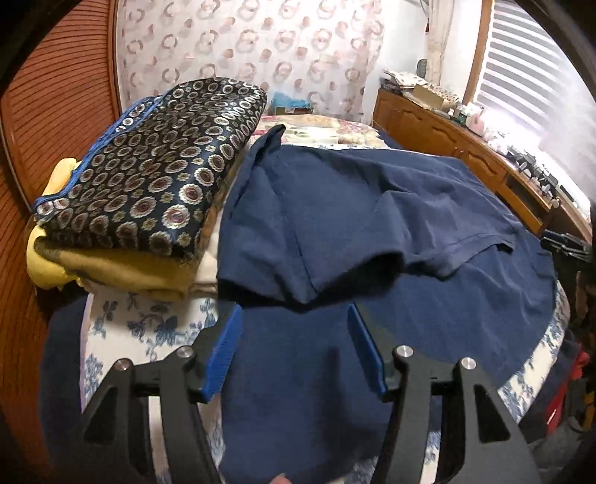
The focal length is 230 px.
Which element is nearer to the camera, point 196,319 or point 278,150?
point 196,319

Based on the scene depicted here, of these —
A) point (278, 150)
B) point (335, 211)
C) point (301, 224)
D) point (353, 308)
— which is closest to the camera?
point (353, 308)

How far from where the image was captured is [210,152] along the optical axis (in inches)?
5.74

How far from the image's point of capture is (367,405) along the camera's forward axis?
10.9 cm

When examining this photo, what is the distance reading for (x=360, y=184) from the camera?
26.0cm

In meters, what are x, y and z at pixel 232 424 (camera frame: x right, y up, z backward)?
(-0.036, -0.100, -0.097)

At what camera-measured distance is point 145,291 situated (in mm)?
122

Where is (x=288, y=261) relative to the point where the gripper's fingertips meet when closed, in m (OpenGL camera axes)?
(-0.005, 0.025, -0.030)

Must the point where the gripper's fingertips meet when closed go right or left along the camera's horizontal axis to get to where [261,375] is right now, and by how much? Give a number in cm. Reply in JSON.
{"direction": "left", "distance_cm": 2.0}

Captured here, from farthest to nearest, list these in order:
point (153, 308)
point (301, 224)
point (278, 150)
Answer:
point (278, 150) → point (301, 224) → point (153, 308)

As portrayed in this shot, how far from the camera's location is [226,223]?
175 millimetres

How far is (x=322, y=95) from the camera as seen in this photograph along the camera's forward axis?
5.577 feet

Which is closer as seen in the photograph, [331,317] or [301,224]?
[331,317]

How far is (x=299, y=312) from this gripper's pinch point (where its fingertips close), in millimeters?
23

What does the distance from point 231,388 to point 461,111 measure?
6.911 feet

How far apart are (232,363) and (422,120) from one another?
75.64 inches

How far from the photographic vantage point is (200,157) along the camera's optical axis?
13.9 cm

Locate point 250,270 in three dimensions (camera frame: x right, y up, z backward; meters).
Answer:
(-0.030, -0.015, -0.150)

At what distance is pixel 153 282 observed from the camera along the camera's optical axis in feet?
0.369

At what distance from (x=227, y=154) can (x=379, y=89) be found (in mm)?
2318

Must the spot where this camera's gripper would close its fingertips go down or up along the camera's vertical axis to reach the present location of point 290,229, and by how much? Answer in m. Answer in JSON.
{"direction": "up", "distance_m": 0.049}

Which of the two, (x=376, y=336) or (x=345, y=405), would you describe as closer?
(x=376, y=336)

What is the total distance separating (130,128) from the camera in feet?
0.622

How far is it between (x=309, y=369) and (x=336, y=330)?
1.28 inches

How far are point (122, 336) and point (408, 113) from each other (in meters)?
2.084

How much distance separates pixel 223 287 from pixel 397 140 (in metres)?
2.081

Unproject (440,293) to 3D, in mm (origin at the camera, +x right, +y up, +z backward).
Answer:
(124, -39, -164)
